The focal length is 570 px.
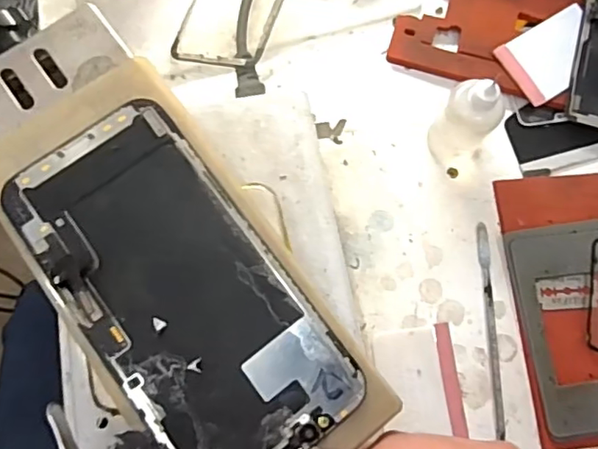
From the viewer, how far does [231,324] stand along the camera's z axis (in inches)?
8.32

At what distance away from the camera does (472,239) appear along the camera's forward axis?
37.7cm

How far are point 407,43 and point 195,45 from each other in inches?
5.86

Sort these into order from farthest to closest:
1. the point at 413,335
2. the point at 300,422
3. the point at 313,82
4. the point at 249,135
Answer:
1. the point at 313,82
2. the point at 413,335
3. the point at 249,135
4. the point at 300,422

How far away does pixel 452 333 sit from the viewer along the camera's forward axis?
1.194 ft

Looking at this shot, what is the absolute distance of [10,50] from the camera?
241mm

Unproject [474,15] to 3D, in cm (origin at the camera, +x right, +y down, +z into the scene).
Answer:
(12.8, -15.3, 40.5)

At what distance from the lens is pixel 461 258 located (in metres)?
0.375

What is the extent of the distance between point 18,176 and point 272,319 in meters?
0.110

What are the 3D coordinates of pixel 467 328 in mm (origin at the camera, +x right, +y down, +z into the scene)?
(108, 66, 365)

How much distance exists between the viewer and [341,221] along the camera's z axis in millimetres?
378

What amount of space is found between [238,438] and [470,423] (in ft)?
0.655

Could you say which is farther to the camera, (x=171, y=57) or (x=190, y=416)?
(x=171, y=57)

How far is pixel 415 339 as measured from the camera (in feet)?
1.188

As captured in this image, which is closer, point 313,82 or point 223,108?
point 223,108

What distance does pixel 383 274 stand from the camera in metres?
0.371

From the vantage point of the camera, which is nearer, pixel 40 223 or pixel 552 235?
pixel 40 223

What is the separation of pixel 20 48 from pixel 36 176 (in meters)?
0.060

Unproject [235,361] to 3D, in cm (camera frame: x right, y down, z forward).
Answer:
(-2.2, 4.8, 20.8)

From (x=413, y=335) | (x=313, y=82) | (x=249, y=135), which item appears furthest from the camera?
(x=313, y=82)

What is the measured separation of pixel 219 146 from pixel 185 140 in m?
0.073

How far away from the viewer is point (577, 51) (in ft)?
1.287

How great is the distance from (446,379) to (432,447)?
6.45 inches
